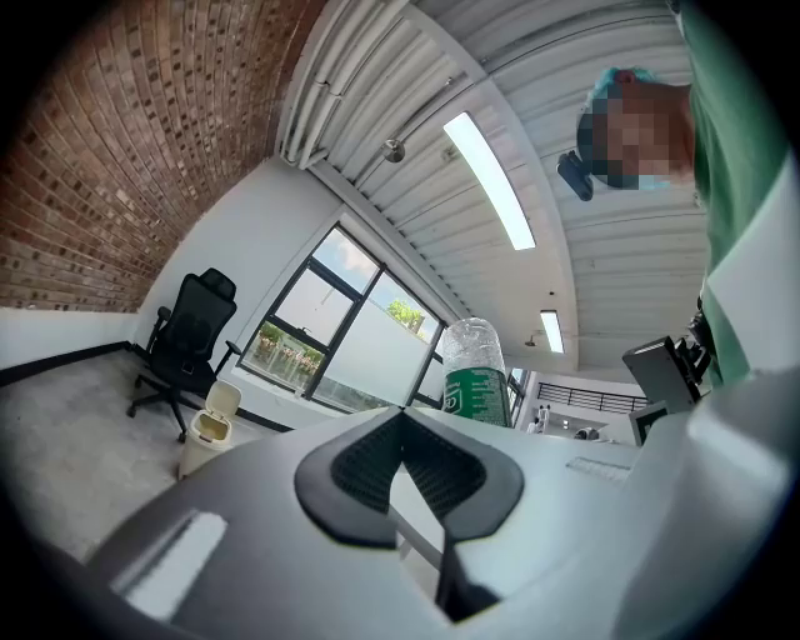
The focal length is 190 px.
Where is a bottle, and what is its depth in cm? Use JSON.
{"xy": [475, 370], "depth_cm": 16.3}
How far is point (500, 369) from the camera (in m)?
0.166
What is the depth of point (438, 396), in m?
3.610
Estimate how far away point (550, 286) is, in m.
2.033
